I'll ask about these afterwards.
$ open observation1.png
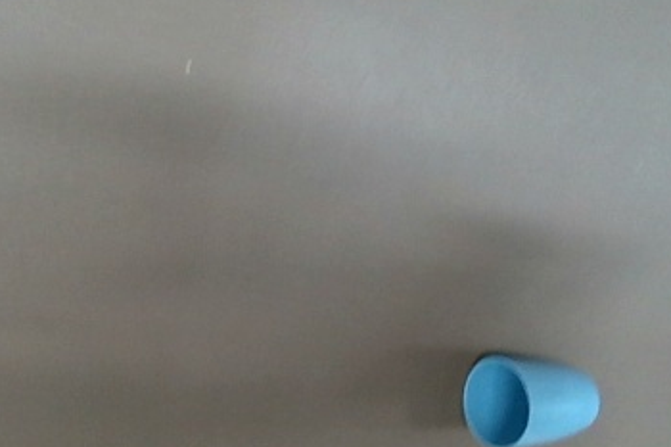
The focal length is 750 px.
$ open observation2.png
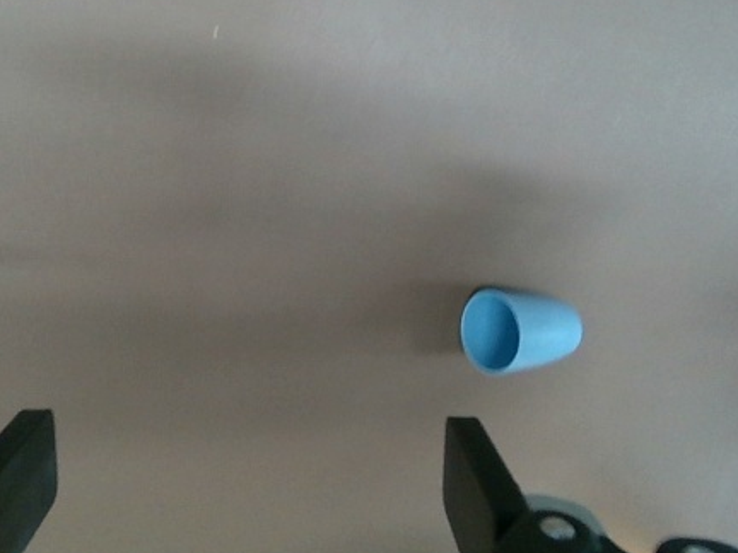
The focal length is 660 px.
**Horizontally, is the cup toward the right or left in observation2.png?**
right

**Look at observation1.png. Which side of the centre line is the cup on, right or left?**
right

